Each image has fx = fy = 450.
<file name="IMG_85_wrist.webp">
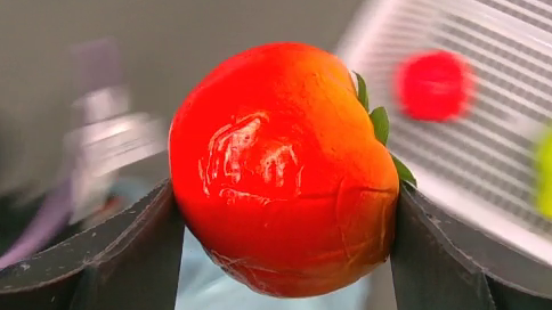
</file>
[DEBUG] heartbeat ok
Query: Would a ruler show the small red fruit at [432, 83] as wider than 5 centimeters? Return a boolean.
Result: true
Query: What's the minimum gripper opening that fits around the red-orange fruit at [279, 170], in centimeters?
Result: around 5.7 centimeters
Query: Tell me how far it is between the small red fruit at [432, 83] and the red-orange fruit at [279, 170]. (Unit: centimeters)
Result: around 31.3 centimeters
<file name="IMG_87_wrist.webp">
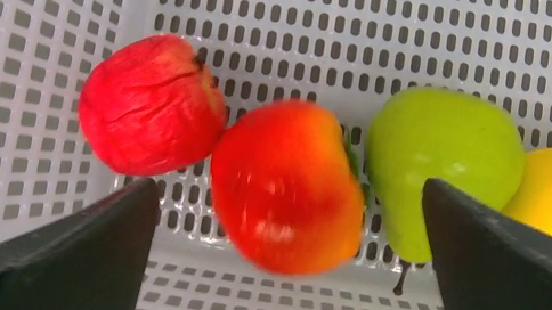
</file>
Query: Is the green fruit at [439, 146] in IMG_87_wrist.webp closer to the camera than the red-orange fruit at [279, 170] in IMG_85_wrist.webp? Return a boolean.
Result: false
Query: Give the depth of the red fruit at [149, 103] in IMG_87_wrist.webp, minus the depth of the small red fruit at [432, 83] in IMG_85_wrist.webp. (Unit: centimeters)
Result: -19.9 centimeters
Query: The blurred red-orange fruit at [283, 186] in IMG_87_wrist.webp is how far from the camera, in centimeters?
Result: around 18.1 centimeters
